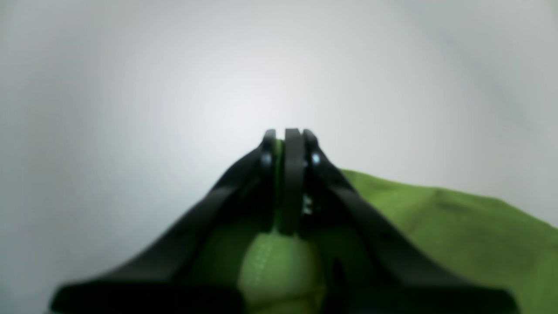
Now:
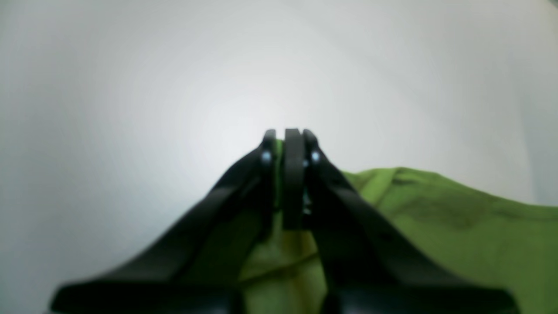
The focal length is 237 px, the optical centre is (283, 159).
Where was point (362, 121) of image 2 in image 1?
[423, 120]
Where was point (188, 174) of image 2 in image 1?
[195, 176]
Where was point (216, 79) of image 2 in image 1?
[238, 46]
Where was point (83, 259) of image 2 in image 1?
[50, 286]
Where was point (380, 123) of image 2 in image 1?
[446, 125]
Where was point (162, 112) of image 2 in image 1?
[164, 86]
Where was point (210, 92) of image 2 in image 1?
[230, 63]
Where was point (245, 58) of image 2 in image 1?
[279, 21]
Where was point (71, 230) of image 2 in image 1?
[34, 245]
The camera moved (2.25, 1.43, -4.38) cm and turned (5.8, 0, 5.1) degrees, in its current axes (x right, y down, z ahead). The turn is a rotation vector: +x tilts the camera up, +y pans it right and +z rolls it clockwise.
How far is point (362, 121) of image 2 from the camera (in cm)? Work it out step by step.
Match in image 1: (423, 120)
Lens distortion: small
Without the rotation = (423, 120) rotated by (-5.8, 0, -5.1) degrees = (418, 132)
Parallax in x = 418 - 362 = 56 px
Pixels from centre = 418 - 283 = 135 px
Depth = (focal length * move right - pixels from centre * move ahead) / parallax = (237 * 2.25 - 135 * (-4.38)) / 56 = (533.25 - (-591.3)) / 56 = 1124.55 / 56 = 20.1 cm
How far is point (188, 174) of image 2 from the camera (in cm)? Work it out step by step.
Match in image 1: (195, 176)
Lens distortion: small
Without the rotation = (195, 176) rotated by (-5.8, 0, -5.1) degrees = (197, 208)
Parallax in y = 208 - 174 = 34 px
Pixels from centre = 208 - 159 = 49 px
Depth = (focal length * move down - pixels from centre * move ahead) / parallax = (237 * 1.43 - 49 * (-4.38)) / 34 = (338.91 - (-214.62)) / 34 = 553.53 / 34 = 16.3 cm
